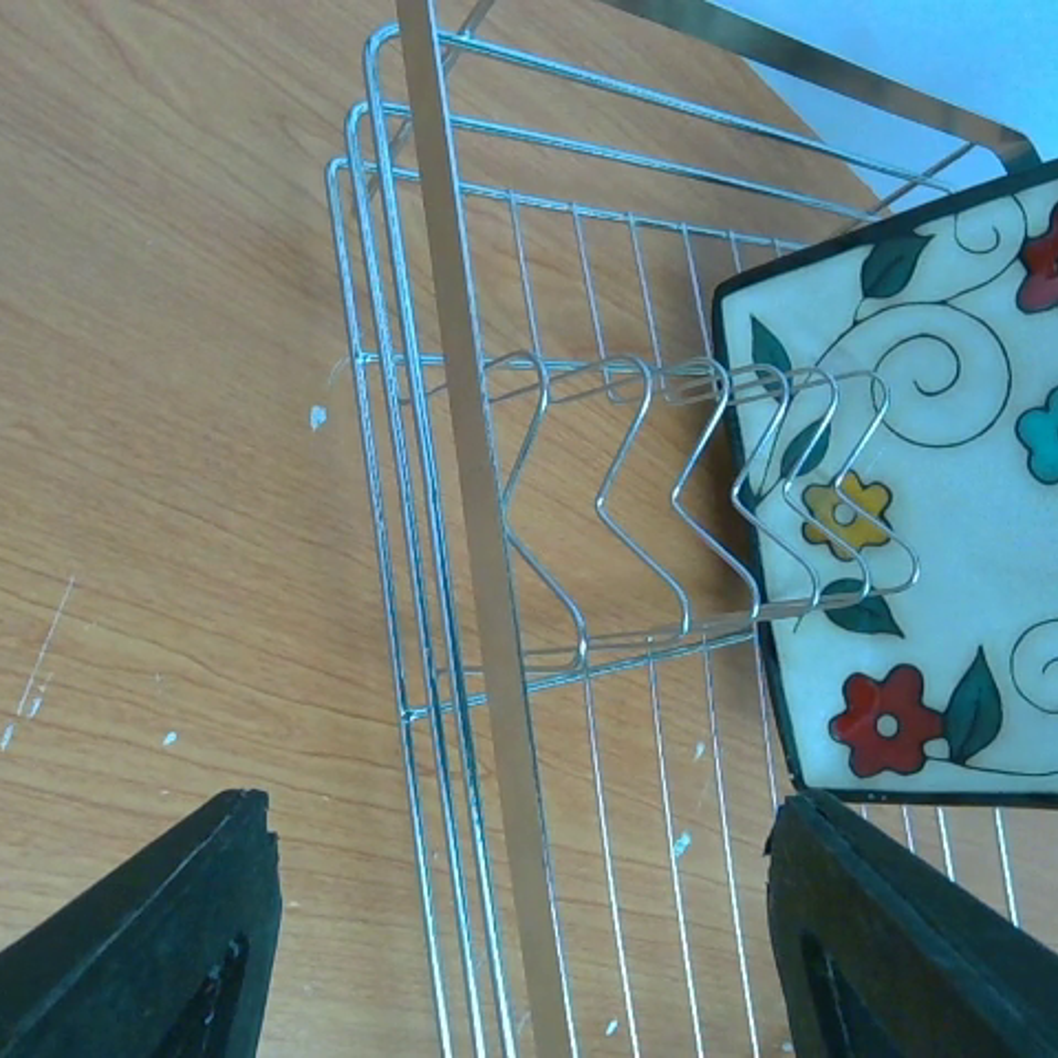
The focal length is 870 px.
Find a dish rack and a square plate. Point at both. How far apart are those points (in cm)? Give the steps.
Dish rack: pixel (543, 391), depth ≈ 32.7 cm
Square plate: pixel (1037, 314), depth ≈ 28.7 cm
Difference in the image plane ≈ 16.6 cm
Depth difference = 32.7 - 28.7 = 4.0 cm
Total distance = sqrt(difference in the image plane^2 + depth difference^2) = sqrt(16.6^2 + 4.0^2) = 17.1 cm
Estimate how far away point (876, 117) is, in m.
0.450
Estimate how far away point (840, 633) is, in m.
0.331
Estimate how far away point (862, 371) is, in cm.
31.5
